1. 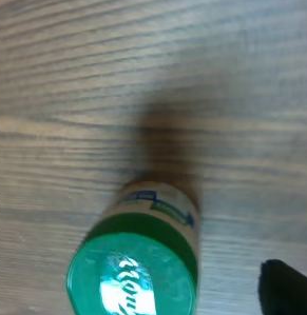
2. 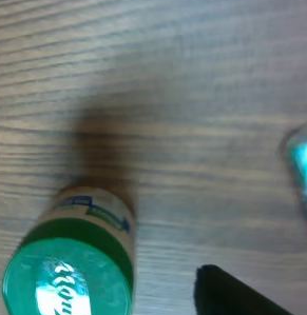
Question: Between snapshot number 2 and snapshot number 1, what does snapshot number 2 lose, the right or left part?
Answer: Left.

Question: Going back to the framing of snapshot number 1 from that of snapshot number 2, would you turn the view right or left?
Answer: Left.

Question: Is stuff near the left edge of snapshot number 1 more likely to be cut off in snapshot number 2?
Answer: Yes.

